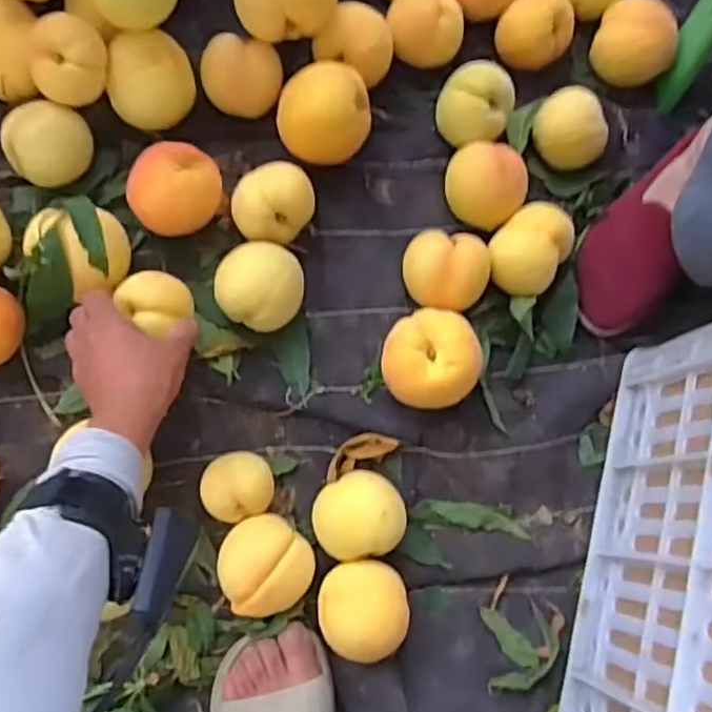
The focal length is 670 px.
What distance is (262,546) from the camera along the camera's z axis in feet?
1.701

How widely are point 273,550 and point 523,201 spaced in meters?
0.367

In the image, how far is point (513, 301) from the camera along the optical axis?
595mm

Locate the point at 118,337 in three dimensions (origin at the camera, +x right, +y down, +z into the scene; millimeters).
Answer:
(-169, -13, 470)

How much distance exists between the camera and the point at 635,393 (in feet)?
1.999

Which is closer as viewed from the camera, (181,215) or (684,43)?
(181,215)

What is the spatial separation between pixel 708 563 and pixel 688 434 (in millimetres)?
106

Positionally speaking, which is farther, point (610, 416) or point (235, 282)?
point (610, 416)

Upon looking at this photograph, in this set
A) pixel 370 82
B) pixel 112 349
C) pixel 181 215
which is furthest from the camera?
pixel 370 82

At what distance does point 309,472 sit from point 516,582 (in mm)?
206

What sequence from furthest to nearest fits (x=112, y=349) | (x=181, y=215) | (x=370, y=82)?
(x=370, y=82), (x=181, y=215), (x=112, y=349)

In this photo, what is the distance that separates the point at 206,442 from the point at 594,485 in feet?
1.146

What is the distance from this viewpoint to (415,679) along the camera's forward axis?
531mm

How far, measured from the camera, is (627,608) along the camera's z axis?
1.724ft

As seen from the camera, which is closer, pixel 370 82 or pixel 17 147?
pixel 17 147

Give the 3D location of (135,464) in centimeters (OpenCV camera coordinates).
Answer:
(-13.3, 6.5, 39.4)

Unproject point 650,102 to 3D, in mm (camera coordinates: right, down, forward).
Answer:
(288, -247, 675)

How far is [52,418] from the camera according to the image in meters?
0.551

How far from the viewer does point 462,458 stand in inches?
23.25

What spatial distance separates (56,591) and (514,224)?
0.463 meters

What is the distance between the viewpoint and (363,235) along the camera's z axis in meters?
0.611

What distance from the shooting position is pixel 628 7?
0.637 metres

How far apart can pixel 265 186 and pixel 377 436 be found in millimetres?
228
